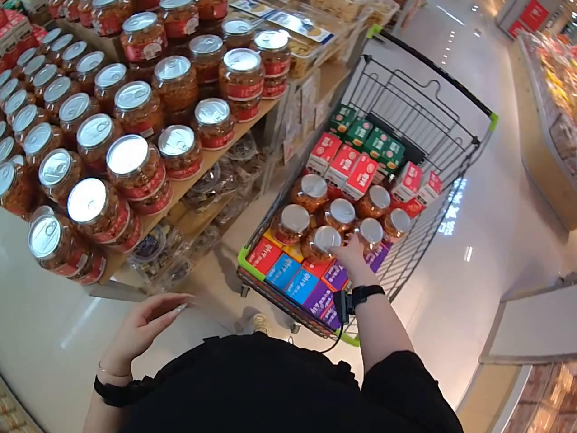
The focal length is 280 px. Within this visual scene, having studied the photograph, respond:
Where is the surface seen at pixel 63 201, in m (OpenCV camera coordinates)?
(-0.439, -0.026, 0.411)

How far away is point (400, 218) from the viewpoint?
90.4 cm

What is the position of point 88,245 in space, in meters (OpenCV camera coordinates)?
(-0.388, 0.061, 0.439)

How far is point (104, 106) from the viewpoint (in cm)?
48.4

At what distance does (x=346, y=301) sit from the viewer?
0.54 metres

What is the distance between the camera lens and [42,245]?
343 mm

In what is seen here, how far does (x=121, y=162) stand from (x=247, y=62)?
0.37 metres

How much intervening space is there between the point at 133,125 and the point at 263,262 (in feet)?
1.71

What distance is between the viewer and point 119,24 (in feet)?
1.47

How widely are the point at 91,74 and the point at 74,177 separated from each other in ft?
1.04

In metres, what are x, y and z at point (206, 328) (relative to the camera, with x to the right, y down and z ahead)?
(-0.394, 0.560, 1.252)

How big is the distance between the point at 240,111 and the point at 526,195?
125.73 inches

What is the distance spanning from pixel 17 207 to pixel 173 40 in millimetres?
566

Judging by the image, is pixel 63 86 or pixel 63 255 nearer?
pixel 63 255

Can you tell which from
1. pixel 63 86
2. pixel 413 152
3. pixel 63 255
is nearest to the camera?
pixel 63 255

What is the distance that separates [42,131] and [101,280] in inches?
14.41

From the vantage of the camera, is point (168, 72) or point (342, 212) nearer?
point (168, 72)

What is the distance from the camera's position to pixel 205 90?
66.3cm

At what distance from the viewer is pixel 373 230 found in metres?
0.85

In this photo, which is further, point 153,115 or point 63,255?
point 153,115

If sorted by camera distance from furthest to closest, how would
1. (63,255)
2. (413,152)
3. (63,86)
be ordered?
(413,152)
(63,86)
(63,255)

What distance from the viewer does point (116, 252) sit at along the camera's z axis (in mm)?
531

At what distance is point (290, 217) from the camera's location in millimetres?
798
